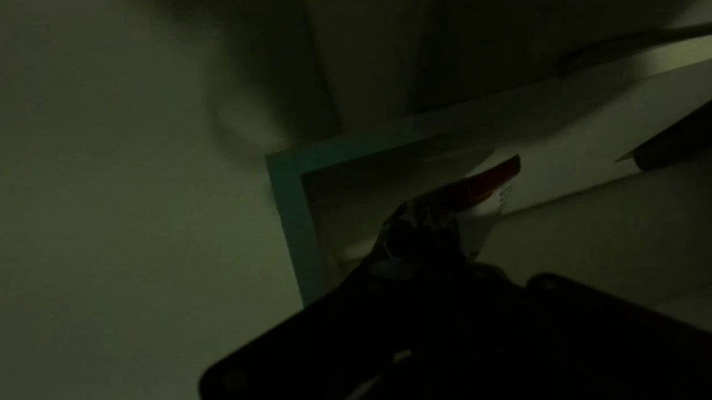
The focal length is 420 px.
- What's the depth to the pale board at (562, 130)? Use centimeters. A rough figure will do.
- 26 centimeters from the camera.
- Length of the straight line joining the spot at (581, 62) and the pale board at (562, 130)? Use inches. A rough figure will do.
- Around 3 inches, point to point.
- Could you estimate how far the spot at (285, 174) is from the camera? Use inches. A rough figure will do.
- 7 inches.
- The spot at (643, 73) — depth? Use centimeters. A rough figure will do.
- Somewhere near 21 centimeters.
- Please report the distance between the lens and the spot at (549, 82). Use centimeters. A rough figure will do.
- Maybe 20 centimeters.
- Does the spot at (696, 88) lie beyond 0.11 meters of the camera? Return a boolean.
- true
